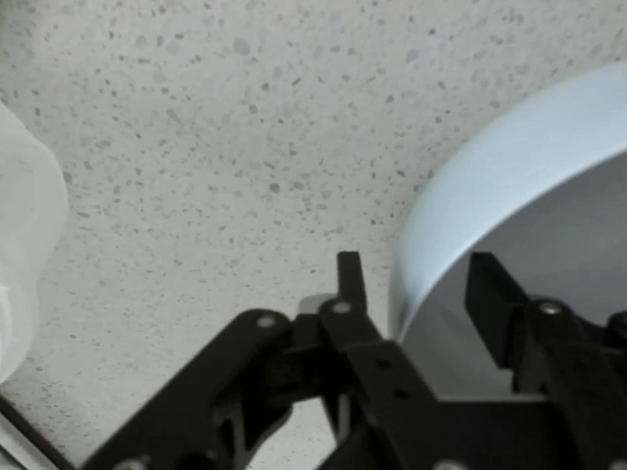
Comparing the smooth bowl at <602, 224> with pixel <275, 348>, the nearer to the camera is pixel <275, 348>.
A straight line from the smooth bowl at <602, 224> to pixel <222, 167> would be 15.0 cm long.
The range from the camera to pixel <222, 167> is 18.5 cm.
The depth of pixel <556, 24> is 15.3 cm.
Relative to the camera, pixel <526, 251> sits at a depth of 20.3 cm.
